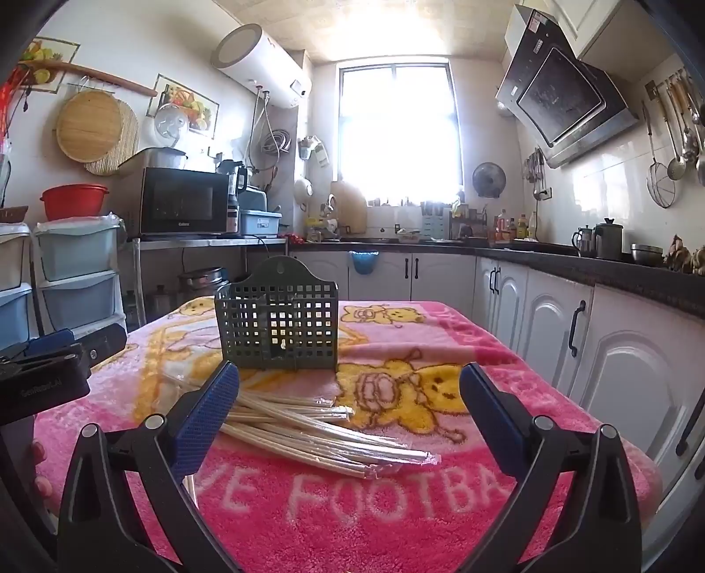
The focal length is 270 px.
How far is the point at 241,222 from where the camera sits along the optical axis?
4.665 feet

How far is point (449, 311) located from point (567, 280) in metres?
0.340

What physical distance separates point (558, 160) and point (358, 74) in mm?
2185

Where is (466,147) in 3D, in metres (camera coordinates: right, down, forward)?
(1.009, -1.229, 1.942)

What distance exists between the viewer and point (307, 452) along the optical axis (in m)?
0.206

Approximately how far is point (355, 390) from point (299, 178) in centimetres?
210.7

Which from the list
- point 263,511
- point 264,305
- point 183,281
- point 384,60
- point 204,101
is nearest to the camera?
point 263,511

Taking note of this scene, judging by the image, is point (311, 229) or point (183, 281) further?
point (311, 229)

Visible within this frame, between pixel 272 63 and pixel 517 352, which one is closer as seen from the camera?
pixel 517 352

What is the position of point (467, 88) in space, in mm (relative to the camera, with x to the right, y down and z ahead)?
(1109, -1894, 1839)

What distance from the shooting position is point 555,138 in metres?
1.009

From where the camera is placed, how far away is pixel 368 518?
0.460 ft

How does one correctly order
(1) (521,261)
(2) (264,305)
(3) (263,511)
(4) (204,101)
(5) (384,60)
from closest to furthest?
(3) (263,511) → (2) (264,305) → (1) (521,261) → (4) (204,101) → (5) (384,60)

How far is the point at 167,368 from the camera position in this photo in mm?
345

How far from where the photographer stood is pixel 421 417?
26.5cm

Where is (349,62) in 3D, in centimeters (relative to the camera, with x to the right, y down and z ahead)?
(-0.6, -237.0, 207.5)

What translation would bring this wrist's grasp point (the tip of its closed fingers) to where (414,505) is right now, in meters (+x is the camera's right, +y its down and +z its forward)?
(0.047, 0.124, 0.020)

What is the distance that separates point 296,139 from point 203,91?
921 millimetres

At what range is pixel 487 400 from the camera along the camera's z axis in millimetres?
80

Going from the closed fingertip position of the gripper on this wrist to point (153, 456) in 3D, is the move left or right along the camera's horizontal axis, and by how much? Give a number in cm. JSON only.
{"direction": "left", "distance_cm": 5.3}

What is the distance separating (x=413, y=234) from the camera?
1.973 meters

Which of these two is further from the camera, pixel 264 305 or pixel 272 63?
pixel 272 63

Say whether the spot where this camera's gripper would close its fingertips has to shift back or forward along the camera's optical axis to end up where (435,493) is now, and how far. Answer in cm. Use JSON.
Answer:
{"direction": "forward", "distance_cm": 3.0}

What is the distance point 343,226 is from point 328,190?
361mm

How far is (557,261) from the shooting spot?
1.738ft

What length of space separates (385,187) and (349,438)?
2.313 meters

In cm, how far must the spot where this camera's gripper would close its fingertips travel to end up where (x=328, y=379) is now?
24.7
